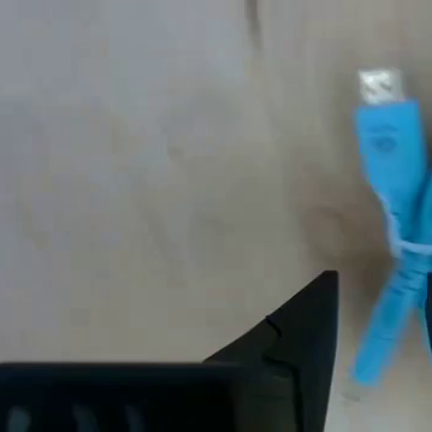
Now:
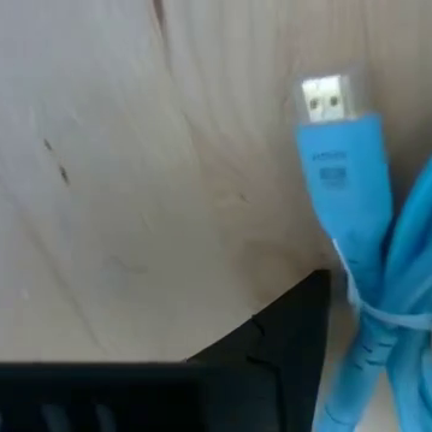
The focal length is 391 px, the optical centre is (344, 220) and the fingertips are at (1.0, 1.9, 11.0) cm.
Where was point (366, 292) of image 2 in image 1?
[405, 237]
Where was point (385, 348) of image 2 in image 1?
[419, 275]
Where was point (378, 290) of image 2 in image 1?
[414, 235]
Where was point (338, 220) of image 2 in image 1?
[385, 179]
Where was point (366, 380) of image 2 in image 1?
[404, 303]
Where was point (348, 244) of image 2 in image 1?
[391, 199]
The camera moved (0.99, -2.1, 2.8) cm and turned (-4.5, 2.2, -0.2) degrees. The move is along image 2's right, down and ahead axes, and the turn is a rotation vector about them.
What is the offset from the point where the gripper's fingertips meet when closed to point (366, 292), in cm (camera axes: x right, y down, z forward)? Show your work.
In image 1: (405, 237)
Lens distortion: small
Corrected for the turn = (405, 237) rotated by (4.5, -2.2, 0.2) degrees = (390, 206)
Disparity in y = 206 − 292 = -86 px
Pixels from centre = 206 − 220 = -14 px
Depth = (focal length × move down − pixels from centre × move ahead) ÷ disparity = (391 × (-2.1) − (-14) × 2.8) ÷ (-86) = (-821.1 − (-39.2)) ÷ (-86) = -781.9 ÷ (-86) = 9.1 cm
Right of the camera = (x − centre x) × depth ÷ focal length = (366 − 344) × 9.1 ÷ 391 = 0.5 cm
Down from the camera = (y − centre y) × depth ÷ focal length = (292 − 220) × 9.1 ÷ 391 = 1.7 cm
Offset = (right, down, depth) − fingertips = (0.5, 1.7, 9.1) − (1.0, 1.9, 11.0) = (-0.5, -0.2, -1.9) cm
If I closed now, would that point be between the fingertips? yes
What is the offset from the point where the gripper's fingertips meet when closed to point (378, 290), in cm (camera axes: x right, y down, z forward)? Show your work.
In image 1: (414, 235)
Lens distortion: small
Corrected for the turn = (414, 235) rotated by (4.5, -2.2, 0.2) degrees = (399, 204)
Disparity in y = 204 − 290 = -86 px
Pixels from centre = 204 − 220 = -16 px
Depth = (focal length × move down − pixels from centre × move ahead) ÷ disparity = (391 × (-2.1) − (-16) × 2.8) ÷ (-86) = (-821.1 − (-44.8)) ÷ (-86) = -776.3 ÷ (-86) = 9.0 cm
Right of the camera = (x − centre x) × depth ÷ focal length = (378 − 344) × 9.0 ÷ 391 = 0.8 cm
Down from the camera = (y − centre y) × depth ÷ focal length = (290 − 220) × 9.0 ÷ 391 = 1.6 cm
Offset = (right, down, depth) − fingertips = (0.8, 1.6, 9.0) − (1.0, 1.9, 11.0) = (-0.2, -0.3, -2.0) cm
If I closed now, would that point be between the fingertips? yes
